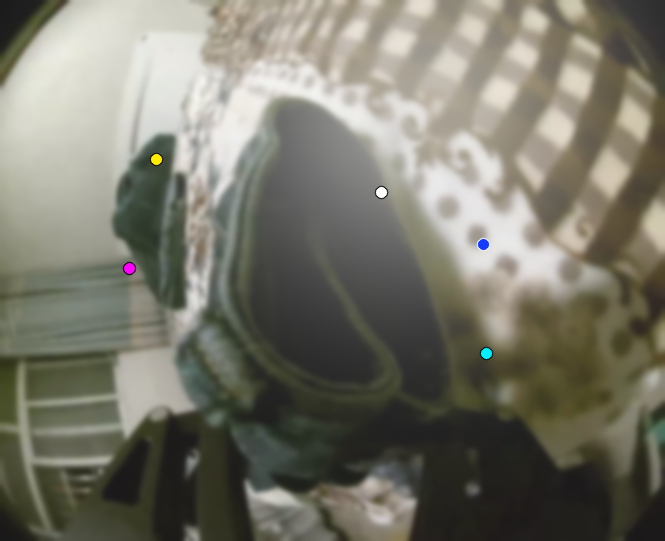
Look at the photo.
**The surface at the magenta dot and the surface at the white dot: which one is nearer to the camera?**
the surface at the white dot

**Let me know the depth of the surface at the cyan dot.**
8.3 cm, roughly.

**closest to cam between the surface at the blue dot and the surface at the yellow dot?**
The surface at the blue dot is closer.

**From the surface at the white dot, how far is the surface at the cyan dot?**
Around 7.8 cm.

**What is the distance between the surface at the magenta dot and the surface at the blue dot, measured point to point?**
Roughly 295.1 cm in a straight line.

